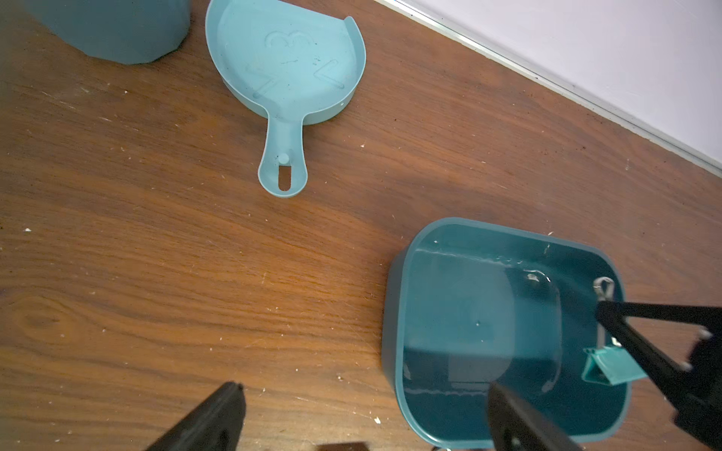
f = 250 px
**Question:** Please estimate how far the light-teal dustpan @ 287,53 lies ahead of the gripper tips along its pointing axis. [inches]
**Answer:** Along the gripper's pointing direction, the light-teal dustpan @ 287,53 lies ahead of the fingertips by 9.6 in.

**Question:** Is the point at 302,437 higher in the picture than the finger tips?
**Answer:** No.

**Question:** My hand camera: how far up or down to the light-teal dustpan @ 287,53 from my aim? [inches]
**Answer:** In the tool frame, the up-or-down offset from the tool line to the light-teal dustpan @ 287,53 is 5.1 in up.

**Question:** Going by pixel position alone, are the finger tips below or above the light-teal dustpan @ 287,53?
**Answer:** In the photo, the finger tips are below the light-teal dustpan @ 287,53.

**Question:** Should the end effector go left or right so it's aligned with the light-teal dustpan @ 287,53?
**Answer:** In this image, the light-teal dustpan @ 287,53 sits on the gripper's left.

